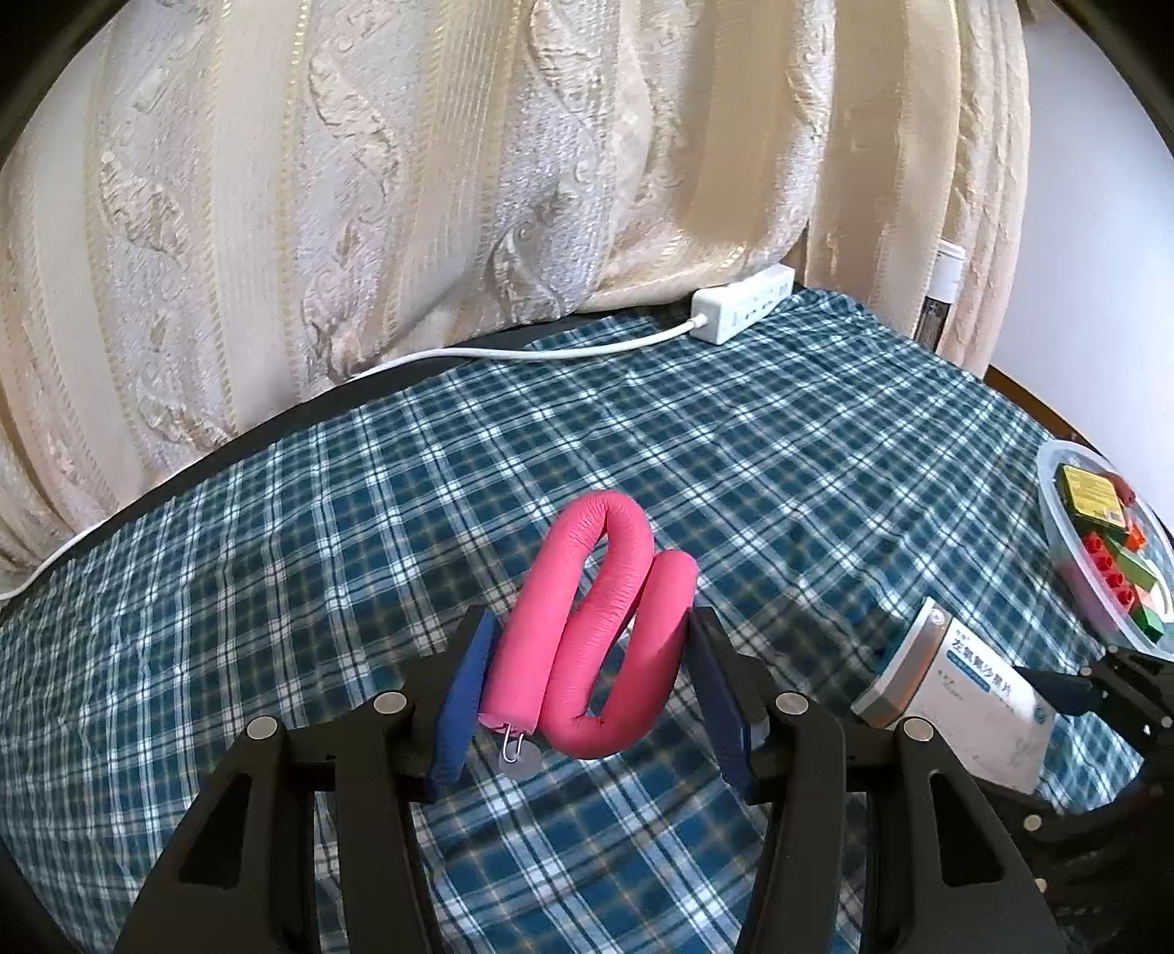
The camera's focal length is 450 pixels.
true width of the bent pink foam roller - 45 mm
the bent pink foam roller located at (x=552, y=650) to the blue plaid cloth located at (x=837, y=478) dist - 215 mm
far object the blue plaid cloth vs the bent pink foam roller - the blue plaid cloth
